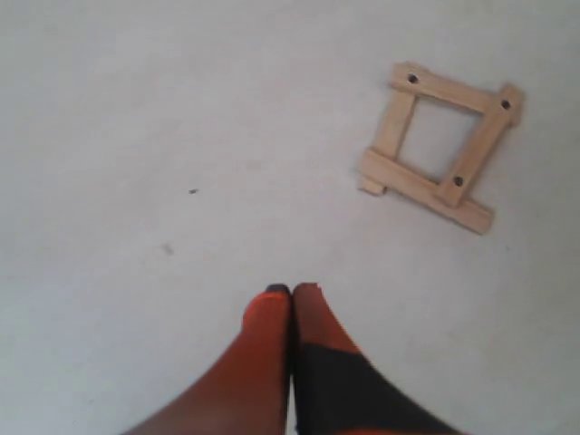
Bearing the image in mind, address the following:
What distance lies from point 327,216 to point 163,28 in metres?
0.196

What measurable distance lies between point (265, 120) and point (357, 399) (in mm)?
291

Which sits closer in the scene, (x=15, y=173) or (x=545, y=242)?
(x=15, y=173)

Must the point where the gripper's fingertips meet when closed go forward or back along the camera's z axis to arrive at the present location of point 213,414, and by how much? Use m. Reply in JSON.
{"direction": "back", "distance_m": 0.057}

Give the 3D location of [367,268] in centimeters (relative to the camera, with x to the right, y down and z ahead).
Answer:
(5.7, 5.2, 32.4)

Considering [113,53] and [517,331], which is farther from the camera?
[113,53]

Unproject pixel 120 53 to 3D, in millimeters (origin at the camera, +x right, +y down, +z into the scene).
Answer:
(-129, -110, 346)

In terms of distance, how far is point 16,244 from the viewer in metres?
0.307

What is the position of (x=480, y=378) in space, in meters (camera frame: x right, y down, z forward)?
(0.134, 0.126, 0.314)

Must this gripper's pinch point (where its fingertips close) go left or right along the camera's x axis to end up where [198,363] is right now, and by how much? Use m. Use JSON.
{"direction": "left", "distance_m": 0.061}

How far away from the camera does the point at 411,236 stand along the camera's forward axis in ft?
1.091

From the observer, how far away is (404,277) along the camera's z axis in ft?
1.067

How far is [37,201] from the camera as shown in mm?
314

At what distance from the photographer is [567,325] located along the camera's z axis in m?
0.328

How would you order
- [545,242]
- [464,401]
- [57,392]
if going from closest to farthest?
[57,392]
[464,401]
[545,242]

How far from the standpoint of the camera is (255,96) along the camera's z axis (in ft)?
1.140

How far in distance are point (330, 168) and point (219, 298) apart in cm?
12.6

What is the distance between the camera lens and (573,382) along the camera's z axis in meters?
0.320

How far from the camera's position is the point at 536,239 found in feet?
1.117

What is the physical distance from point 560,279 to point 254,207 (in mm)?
234

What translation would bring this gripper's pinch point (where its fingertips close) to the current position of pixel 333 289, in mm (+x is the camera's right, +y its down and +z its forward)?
(30, 34, 199)

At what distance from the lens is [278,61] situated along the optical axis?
35.7 cm

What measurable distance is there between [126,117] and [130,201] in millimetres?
65

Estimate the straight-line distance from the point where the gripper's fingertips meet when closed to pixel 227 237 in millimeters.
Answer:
206

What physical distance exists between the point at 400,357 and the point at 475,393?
0.057m

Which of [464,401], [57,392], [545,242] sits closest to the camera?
[57,392]
